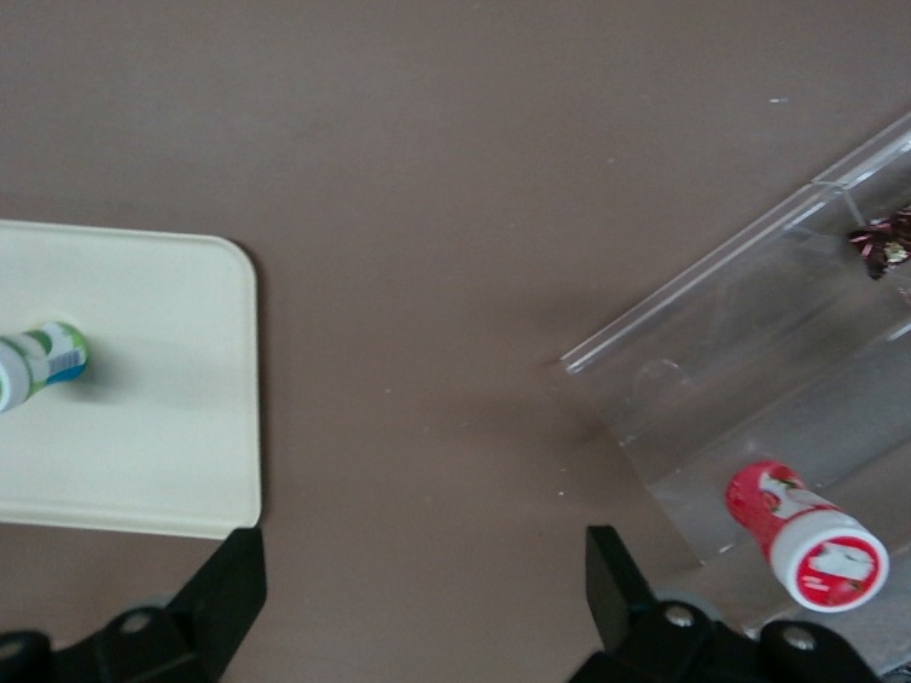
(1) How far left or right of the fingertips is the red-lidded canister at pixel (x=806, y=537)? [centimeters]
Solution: 19.6 cm to the right, approximately.
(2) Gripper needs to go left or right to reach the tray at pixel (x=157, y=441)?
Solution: From what I can see, left.
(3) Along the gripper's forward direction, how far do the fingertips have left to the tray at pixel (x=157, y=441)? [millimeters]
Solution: Roughly 311 mm.
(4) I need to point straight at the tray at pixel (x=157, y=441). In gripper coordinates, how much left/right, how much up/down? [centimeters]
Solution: You'd move 25.7 cm to the left and 7.4 cm down.
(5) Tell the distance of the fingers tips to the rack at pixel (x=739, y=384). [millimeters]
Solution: About 379 mm straight-line.
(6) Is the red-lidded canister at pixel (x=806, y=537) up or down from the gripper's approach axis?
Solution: It's down.
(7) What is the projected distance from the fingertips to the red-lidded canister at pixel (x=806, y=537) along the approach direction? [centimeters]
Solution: It's 13.4 cm.
